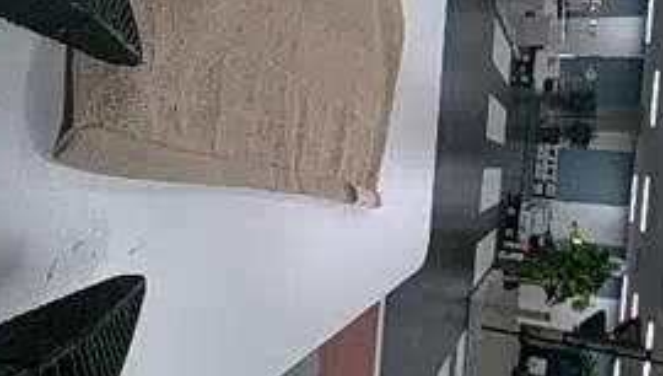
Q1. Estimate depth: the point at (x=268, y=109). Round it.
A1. It's about 0.31 metres away.

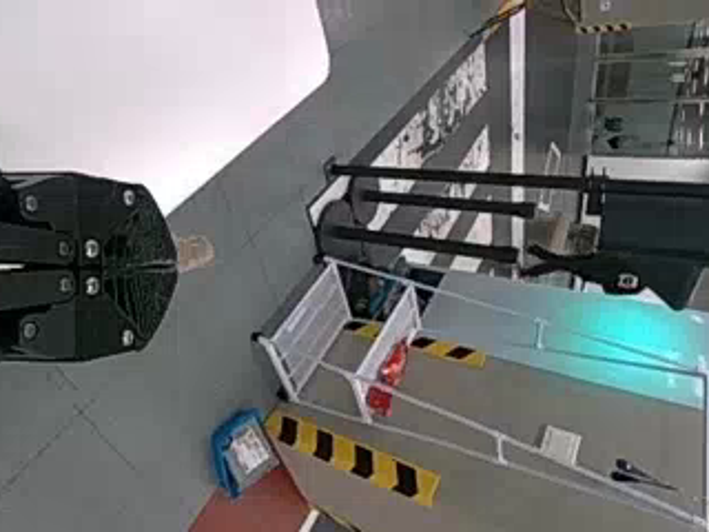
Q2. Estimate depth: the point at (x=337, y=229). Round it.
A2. It's about 2.32 metres away.

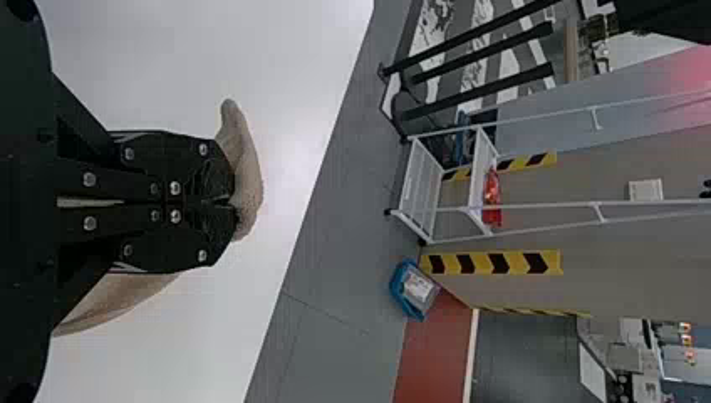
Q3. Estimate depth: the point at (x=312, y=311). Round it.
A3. It's about 1.59 metres away.

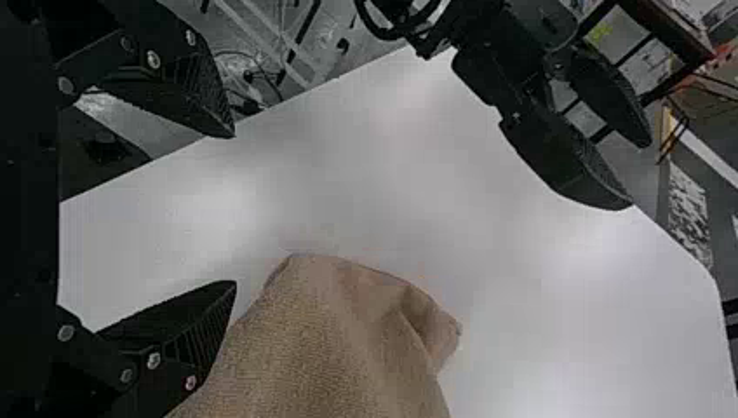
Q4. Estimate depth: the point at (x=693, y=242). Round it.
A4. It's about 2.66 metres away.

